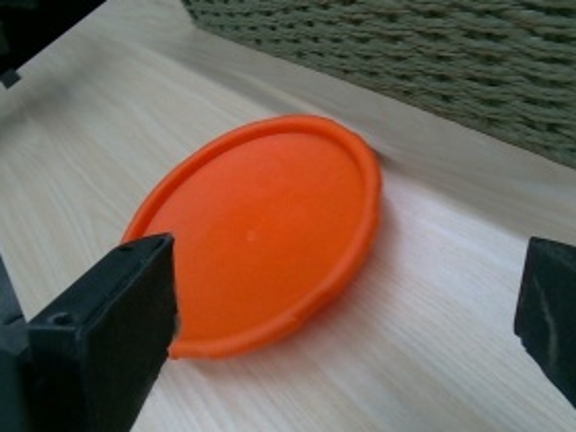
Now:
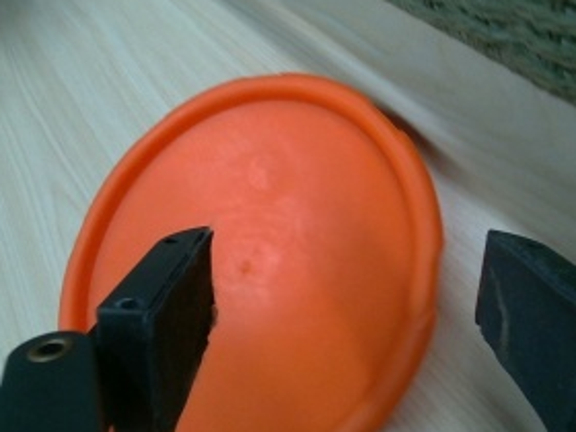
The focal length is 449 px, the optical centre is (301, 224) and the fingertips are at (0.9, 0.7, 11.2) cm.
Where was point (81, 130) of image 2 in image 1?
[117, 174]
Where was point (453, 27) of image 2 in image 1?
[385, 86]
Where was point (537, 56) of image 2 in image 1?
[432, 93]
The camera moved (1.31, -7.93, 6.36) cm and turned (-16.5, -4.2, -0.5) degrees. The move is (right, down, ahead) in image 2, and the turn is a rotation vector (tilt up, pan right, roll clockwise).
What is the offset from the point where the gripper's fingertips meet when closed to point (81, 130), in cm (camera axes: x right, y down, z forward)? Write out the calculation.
Same point in image 1: (117, 174)
Lens distortion: small
Without the rotation = (117, 174) rotated by (16.5, 4.2, 0.5) degrees = (143, 37)
Parallax in y = 37 − 130 = -93 px
Pixels from centre = 37 − 224 = -187 px
Depth = (focal length × move down − pixels from centre × move ahead) / parallax = (449 × (-7.93) − (-187) × 6.36) / (-93) = (-3560.57 − (-1189.32)) / (-93) = -2371.25 / (-93) = 25.5 cm
Right of the camera = (x − centre x) × depth / focal length = (81 − 301) × 25.5 / 449 = -12.5 cm
Down from the camera = (y − centre y) × depth / focal length = (130 − 224) × 25.5 / 449 = -5.3 cm
Offset = (right, down, depth) − fingertips = (-12.5, -5.3, 25.5) − (0.9, 0.7, 11.2) = (-13.4, -6.0, 14.3) cm
Would closing now pinch that exact spot? no
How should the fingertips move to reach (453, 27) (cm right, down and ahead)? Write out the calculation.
Same point in image 1: (385, 86)
Lens distortion: small
Without the rotation = (385, 86) rotated by (16.5, 4.2, 0.5) degrees = (437, -78)
Parallax in y = -78 − 27 = -105 px
Pixels from centre = -78 − 224 = -302 px
Depth = (focal length × move down − pixels from centre × move ahead) / parallax = (449 × (-7.93) − (-302) × 6.36) / (-105) = (-3560.57 − (-1920.72)) / (-105) = -1639.85 / (-105) = 15.6 cm
Right of the camera = (x − centre x) × depth / focal length = (453 − 301) × 15.6 / 449 = 5.3 cm
Down from the camera = (y − centre y) × depth / focal length = (27 − 224) × 15.6 / 449 = -6.8 cm
Offset = (right, down, depth) − fingertips = (5.3, -6.8, 15.6) − (0.9, 0.7, 11.2) = (4.4, -7.5, 4.4) cm
Would closing now pinch that exact spot? no
